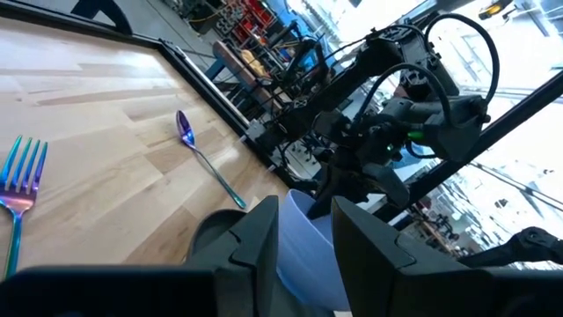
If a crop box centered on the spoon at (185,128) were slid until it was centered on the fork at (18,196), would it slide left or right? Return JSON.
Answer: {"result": "left"}
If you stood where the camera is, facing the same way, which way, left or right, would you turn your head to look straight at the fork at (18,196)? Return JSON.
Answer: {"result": "left"}
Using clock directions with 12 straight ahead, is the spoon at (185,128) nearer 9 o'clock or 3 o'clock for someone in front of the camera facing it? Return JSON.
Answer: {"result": "3 o'clock"}
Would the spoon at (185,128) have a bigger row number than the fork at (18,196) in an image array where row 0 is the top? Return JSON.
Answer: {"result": "no"}
